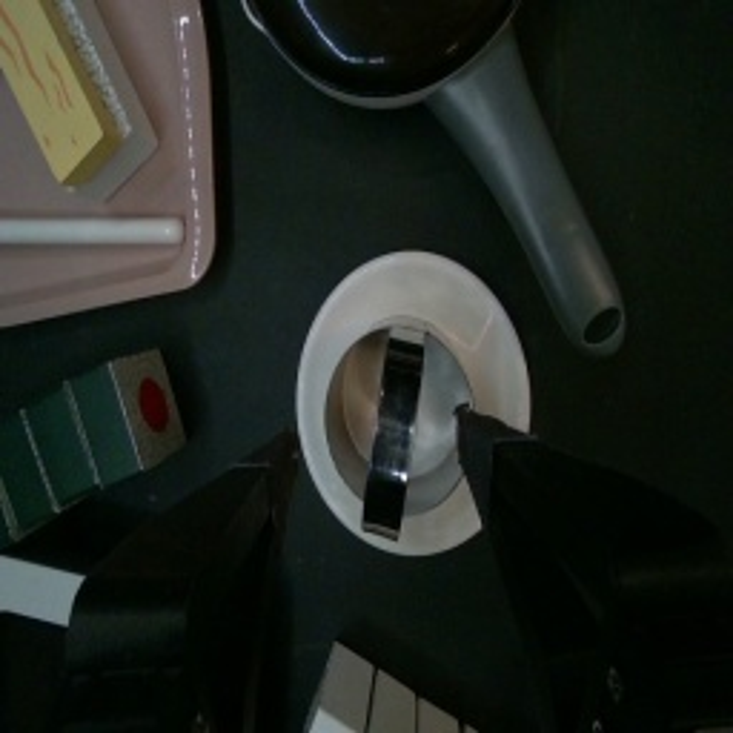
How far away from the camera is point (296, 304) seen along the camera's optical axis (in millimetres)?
215

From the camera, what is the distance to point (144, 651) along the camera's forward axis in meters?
0.069

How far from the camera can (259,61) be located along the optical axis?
20.4 cm

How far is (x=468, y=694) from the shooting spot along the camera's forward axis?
227 millimetres

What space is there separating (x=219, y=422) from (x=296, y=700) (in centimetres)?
12.2

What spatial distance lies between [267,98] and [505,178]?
111 mm

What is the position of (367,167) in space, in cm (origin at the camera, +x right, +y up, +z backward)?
(0.0, 6.8, -20.2)

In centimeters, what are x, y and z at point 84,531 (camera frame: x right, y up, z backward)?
(-15.7, -6.7, -24.6)

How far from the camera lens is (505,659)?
0.222 metres

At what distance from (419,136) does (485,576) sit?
15.8 centimetres

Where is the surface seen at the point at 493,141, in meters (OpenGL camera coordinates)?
(0.048, 0.065, -0.170)

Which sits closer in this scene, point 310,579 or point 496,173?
point 496,173

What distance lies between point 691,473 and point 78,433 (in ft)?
0.873

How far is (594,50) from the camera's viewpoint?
0.597 ft

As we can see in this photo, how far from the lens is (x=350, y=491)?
208 mm

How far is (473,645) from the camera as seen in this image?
0.733 ft

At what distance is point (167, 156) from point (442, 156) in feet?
0.426

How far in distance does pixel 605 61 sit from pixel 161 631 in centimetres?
21.2

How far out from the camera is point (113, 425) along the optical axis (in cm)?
18.8

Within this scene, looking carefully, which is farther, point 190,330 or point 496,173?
point 190,330
